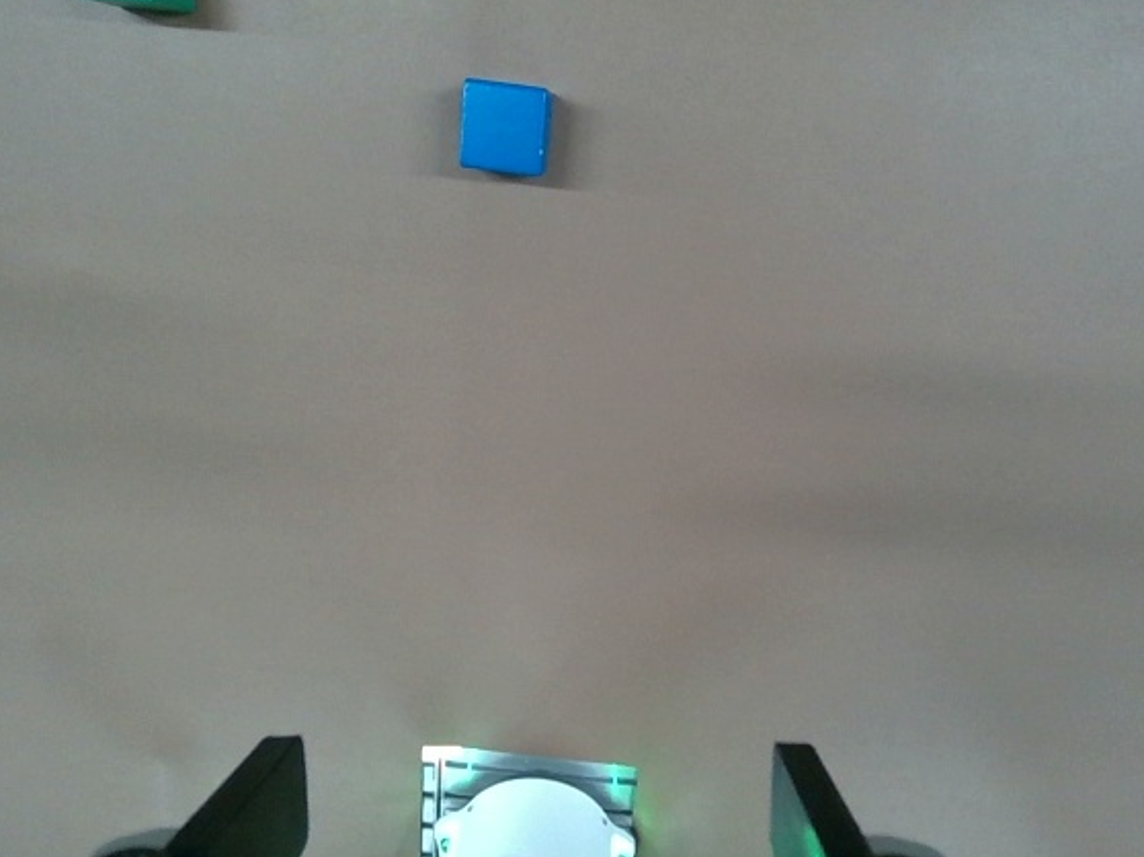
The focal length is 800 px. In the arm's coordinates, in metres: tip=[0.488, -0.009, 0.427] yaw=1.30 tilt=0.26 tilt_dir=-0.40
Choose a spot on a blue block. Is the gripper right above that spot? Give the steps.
Blue block: pixel (505, 117)
Where the gripper would land: (597, 331)
Gap right in the picture ≈ -0.052 m
Gap up in the picture ≈ 0.138 m
Picture right, in the arm's axes = (cos(yaw), sin(yaw)) = (cos(1.30), sin(1.30)) = (0.267, 0.964)
Picture up, in the arm's axes = (-sin(yaw), cos(yaw)) = (-0.964, 0.267)
Move = gap right * picture right + gap up * picture up = -0.052 * (0.267, 0.964) + 0.138 * (-0.964, 0.267) = (-0.147, -0.013) m
Target = tip + move = (0.488, -0.009) + (-0.147, -0.013) = (0.341, -0.022) m
Distance to move = sqrt((-0.147)^2 + (-0.013)^2) = 0.148 m
Lined up (within 0.02 m)? 0.148 >= 0.02, so no
